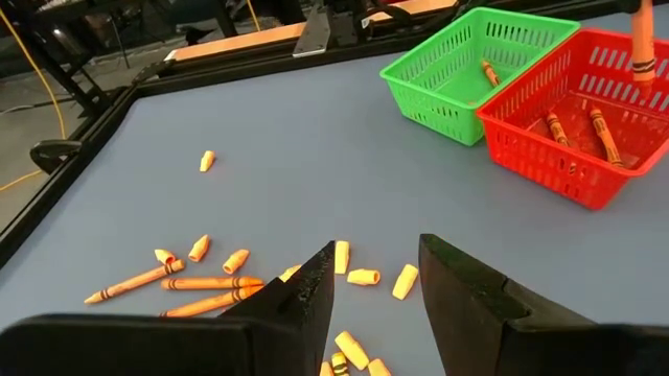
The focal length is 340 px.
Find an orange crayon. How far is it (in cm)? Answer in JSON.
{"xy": [157, 273], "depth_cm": 29.8}
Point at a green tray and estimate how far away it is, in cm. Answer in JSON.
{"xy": [429, 68], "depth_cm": 36.7}
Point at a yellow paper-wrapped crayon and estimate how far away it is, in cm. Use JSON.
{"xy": [235, 261], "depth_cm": 28.4}
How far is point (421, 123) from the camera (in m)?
0.352
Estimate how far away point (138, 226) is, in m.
0.354
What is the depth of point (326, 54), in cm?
48.1
